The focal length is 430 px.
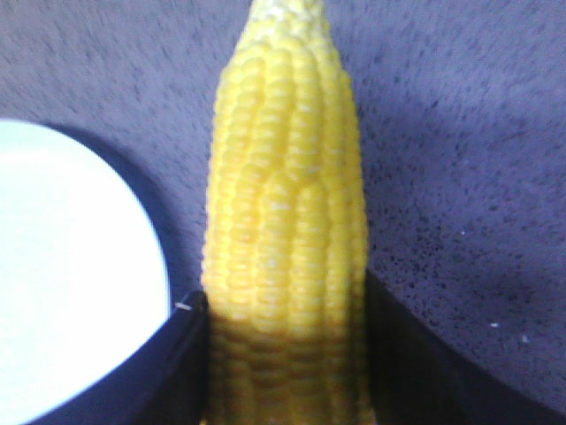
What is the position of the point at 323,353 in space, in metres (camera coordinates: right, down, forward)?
(0.008, 0.029, 0.082)

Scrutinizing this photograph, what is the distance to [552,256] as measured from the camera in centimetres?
19.9

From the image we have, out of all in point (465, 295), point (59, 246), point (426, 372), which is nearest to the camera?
point (426, 372)

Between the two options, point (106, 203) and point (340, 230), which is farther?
point (106, 203)

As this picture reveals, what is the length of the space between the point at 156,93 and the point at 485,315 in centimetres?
19.5

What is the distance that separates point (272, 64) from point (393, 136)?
4.74 inches

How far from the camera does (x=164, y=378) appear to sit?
0.071 meters

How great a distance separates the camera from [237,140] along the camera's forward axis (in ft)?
0.345

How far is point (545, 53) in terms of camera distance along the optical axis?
0.213 meters

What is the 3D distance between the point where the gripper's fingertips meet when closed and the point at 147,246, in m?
0.109

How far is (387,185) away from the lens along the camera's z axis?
21.2 cm

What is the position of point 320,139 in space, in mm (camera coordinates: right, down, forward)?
(10, -15, 104)

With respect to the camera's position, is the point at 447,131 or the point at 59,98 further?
the point at 59,98

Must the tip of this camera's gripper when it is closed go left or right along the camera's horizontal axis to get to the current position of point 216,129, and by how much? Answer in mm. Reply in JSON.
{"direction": "left", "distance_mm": 20}

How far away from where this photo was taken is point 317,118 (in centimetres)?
10.5

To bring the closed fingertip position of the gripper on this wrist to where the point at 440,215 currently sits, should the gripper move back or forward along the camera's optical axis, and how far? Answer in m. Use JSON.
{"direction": "forward", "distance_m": 0.090}

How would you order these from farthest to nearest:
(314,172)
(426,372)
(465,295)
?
(465,295)
(314,172)
(426,372)

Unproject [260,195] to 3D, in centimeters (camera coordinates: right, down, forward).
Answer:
(-0.5, -0.2, 10.0)

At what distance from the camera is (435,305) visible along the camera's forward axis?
0.202 metres

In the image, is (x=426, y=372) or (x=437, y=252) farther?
(x=437, y=252)

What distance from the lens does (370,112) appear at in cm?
21.8

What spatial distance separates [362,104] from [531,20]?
3.59 inches

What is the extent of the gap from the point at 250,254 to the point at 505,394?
5.4 centimetres

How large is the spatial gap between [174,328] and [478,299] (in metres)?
0.159

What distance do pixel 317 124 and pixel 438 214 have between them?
0.408ft

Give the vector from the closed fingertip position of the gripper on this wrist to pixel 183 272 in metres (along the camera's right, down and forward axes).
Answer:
(-0.051, 0.003, 0.099)

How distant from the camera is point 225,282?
10.0 centimetres
